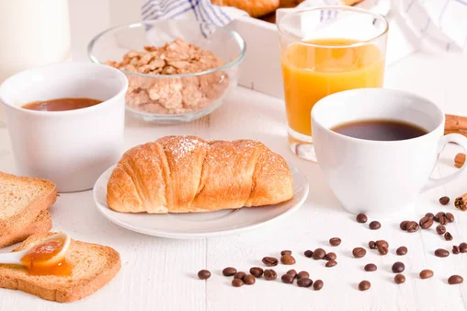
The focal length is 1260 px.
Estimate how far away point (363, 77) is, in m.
0.973
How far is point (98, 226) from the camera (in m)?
0.905
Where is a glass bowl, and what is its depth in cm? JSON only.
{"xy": [177, 84], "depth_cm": 102.7}
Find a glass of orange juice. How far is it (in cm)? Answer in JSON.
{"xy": [326, 62], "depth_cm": 96.8}
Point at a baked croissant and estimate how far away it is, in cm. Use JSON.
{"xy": [198, 177], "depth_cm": 88.8}
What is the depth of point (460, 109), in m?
1.085
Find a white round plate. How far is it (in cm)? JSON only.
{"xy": [201, 218], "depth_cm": 89.5}
